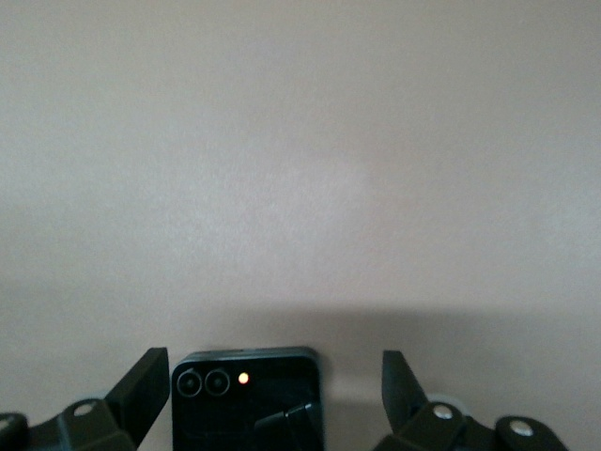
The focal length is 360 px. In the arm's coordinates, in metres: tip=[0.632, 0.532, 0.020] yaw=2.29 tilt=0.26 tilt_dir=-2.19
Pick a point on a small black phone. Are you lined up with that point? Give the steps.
Small black phone: at (246, 400)
Where the gripper would land: (281, 355)
Error right in the image ≈ -0.017 m
Error up in the image ≈ -0.021 m
Image right, in the arm's axes = (cos(yaw), sin(yaw)) = (cos(2.29), sin(2.29)) = (-0.659, 0.752)
Image up, in the arm's axes = (-sin(yaw), cos(yaw)) = (-0.752, -0.659)
Move = error right × image right + error up × image up = -0.017 × (-0.659, 0.752) + (-0.021) × (-0.752, -0.659) = (0.027, 0.001) m
Goal = tip + move = (0.632, 0.532) + (0.027, 0.001) = (0.659, 0.533) m
Length of the move = √(0.027² + 0.001²) = 0.027 m
Lined up (within 0.02 m)? 0.027 ≥ 0.02, so no
